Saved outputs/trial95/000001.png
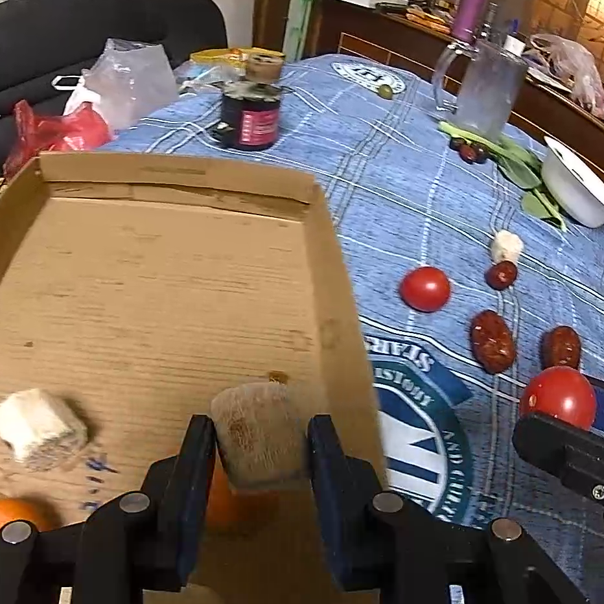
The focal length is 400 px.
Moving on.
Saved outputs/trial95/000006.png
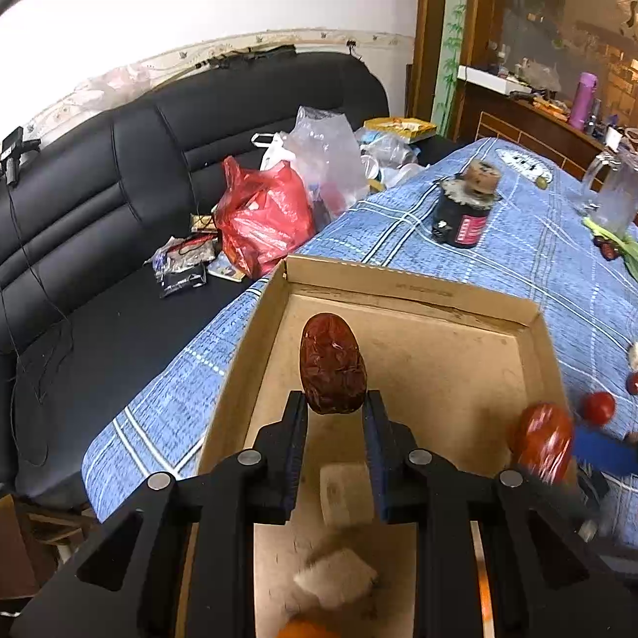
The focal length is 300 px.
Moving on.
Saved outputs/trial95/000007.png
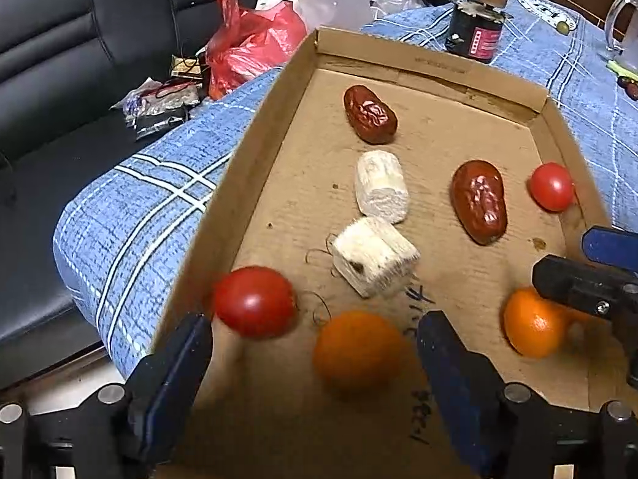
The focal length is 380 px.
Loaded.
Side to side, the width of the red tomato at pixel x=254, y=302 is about 32 mm.
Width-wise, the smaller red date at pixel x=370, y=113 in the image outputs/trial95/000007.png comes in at 26 mm.
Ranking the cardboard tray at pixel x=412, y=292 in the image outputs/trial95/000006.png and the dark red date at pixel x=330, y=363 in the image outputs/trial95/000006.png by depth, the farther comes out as the cardboard tray.
